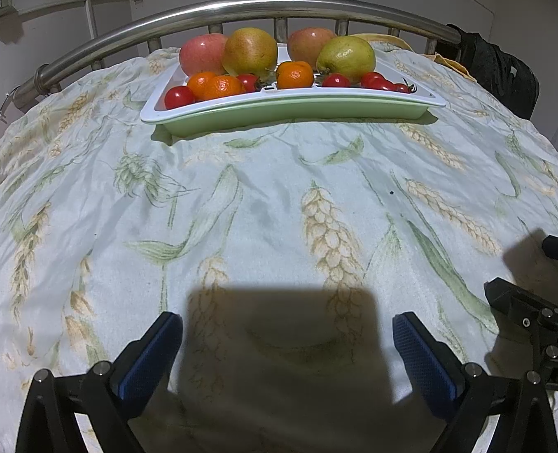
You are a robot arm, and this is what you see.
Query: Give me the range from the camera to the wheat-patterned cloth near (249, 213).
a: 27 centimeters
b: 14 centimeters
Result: b
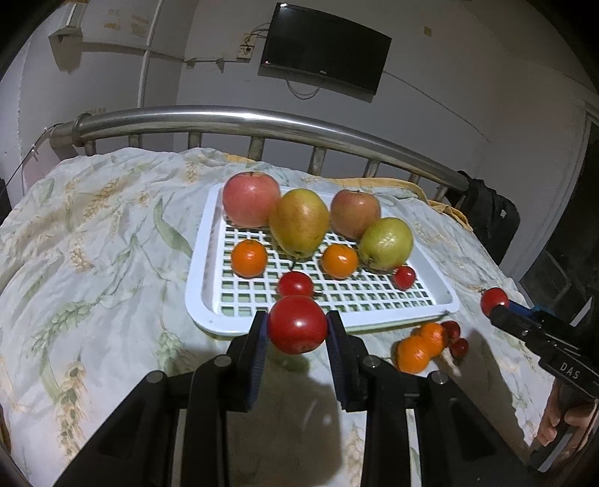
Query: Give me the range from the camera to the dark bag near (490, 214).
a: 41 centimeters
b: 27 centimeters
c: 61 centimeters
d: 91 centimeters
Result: c
